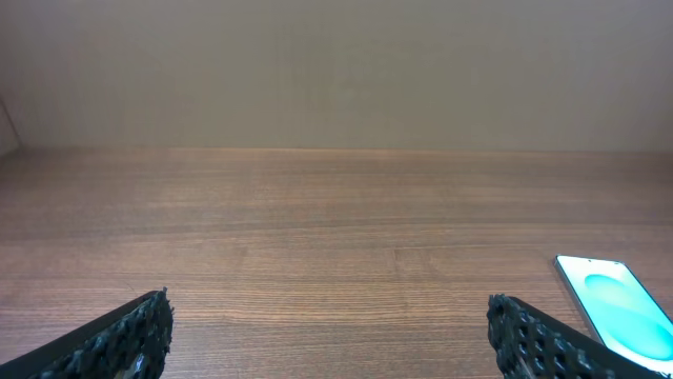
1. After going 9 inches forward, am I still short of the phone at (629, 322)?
No.
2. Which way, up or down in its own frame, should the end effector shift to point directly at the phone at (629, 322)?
Down.
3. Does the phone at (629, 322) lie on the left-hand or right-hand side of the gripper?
Right.
